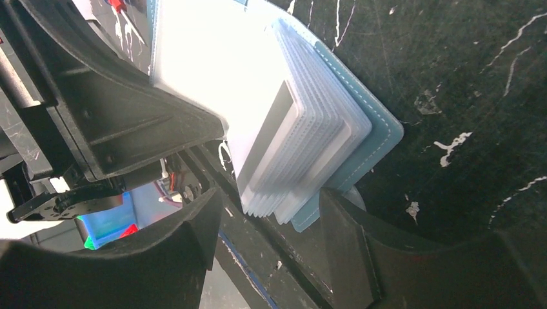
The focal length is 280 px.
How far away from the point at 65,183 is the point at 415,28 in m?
0.180

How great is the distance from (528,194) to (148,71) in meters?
0.341

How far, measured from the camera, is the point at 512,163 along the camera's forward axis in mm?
89

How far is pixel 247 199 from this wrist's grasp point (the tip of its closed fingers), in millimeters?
14

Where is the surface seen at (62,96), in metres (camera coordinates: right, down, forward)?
(-0.109, -0.031, 0.143)

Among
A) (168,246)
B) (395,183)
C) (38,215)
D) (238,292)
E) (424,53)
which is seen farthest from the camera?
(238,292)

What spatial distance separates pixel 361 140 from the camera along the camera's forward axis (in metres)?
0.117

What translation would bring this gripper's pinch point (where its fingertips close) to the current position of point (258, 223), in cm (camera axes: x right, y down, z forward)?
(-0.6, 4.1, 10.1)

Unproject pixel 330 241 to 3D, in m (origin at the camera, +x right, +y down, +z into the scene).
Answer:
(0.025, 0.037, 0.122)

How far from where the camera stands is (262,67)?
0.436ft

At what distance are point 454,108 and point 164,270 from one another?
0.343 feet

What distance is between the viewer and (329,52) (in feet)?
0.411

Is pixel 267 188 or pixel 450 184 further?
pixel 267 188

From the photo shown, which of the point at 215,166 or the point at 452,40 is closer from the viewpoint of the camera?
the point at 452,40

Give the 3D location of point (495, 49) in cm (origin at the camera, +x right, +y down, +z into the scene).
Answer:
(6.6, -3.2, 8.3)

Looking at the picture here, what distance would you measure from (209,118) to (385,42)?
0.116 m

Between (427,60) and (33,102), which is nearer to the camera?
(427,60)

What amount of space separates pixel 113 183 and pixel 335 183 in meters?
0.252

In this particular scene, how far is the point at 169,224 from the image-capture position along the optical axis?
9.3 cm

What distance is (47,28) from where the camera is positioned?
5.12 inches

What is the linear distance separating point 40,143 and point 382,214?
0.578 feet

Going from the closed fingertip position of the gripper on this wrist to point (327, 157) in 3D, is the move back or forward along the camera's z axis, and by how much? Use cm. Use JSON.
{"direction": "back", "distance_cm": 2.3}

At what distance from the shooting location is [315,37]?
0.129 metres

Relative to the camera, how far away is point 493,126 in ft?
0.294

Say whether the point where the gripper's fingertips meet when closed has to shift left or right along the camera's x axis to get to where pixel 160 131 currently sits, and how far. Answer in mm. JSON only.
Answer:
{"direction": "left", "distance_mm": 65}

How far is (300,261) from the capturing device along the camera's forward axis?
0.208 m

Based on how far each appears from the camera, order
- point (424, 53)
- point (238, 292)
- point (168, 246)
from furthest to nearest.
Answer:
point (238, 292), point (424, 53), point (168, 246)
